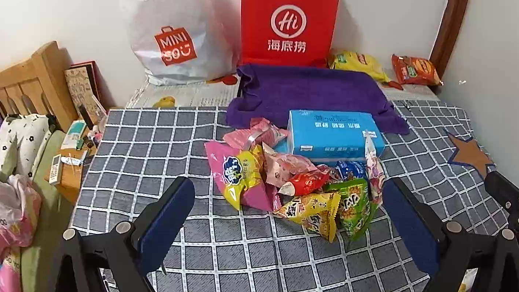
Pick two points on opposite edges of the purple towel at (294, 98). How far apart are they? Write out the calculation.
Real size ≈ 34.7 cm
Edges: (237, 96), (390, 102)
Size in pixels = √((390 − 237)² + (102 − 96)²) = 153 px
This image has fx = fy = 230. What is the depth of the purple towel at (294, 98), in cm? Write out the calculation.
Distance from the camera = focal length × real size ÷ size in pixels = 230 × 34.7 ÷ 153 = 52.2 cm
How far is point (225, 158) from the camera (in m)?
0.294
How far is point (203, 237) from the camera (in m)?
0.253
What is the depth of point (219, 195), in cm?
31.2
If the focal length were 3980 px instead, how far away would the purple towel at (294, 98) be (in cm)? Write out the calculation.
Distance from the camera = focal length × real size ÷ size in pixels = 3980 × 34.7 ÷ 153 = 902.7 cm
